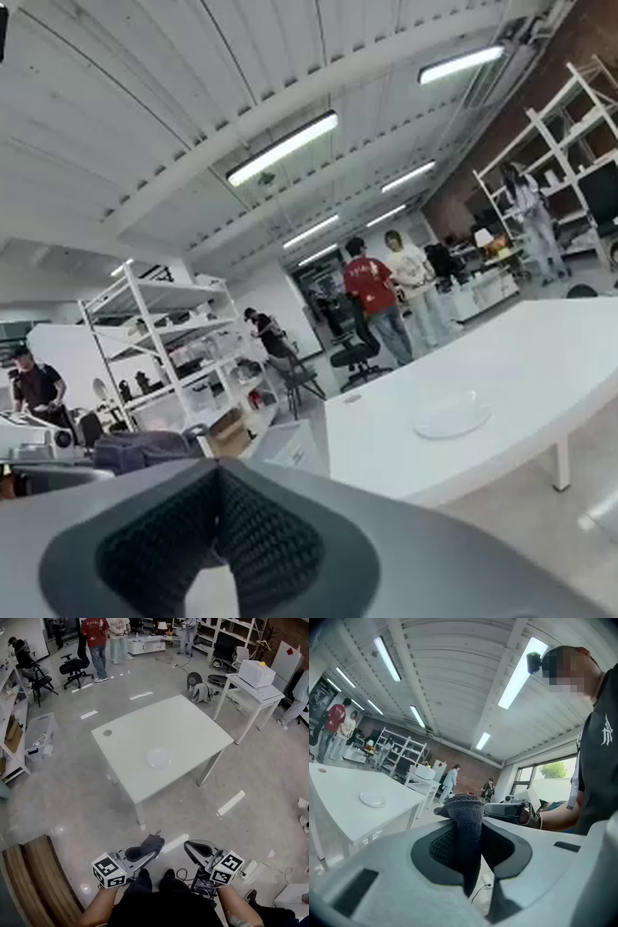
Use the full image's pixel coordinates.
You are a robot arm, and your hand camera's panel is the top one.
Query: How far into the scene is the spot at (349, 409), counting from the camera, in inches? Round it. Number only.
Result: 34
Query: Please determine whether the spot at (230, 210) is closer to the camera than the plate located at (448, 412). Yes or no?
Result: No
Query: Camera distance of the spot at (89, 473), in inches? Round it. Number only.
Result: 5
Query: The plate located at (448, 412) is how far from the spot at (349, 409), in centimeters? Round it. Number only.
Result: 33
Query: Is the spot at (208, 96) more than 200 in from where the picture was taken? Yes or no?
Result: No
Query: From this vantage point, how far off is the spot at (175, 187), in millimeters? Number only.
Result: 2475
